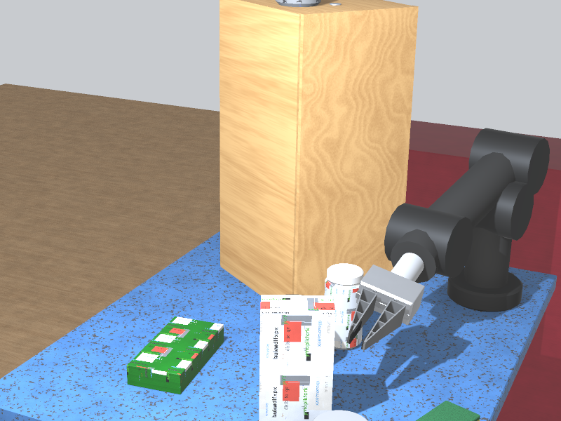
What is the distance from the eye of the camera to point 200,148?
568.3 cm

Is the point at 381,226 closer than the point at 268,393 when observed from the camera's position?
No

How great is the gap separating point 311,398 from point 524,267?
4.888 feet

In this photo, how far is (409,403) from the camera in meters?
1.390

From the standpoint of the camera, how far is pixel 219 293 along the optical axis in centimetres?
174.2

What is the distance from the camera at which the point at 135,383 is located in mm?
1421

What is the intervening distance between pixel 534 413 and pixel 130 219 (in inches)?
91.46

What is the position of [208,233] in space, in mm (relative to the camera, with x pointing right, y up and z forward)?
(-332, -105, 4346)

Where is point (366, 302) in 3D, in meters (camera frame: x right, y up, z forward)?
(0.128, -0.138, 1.406)

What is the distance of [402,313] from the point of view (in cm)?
140.9

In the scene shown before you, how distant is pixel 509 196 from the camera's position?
1627 mm

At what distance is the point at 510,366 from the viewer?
59.13 inches

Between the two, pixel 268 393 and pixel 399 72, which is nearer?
pixel 268 393

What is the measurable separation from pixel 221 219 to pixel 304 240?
0.878 feet

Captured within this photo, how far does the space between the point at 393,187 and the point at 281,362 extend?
1.635ft

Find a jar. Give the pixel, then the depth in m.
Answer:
[344, 300], 1.508 m

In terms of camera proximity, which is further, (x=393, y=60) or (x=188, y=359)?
(x=393, y=60)

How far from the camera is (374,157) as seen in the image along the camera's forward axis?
1.635 metres
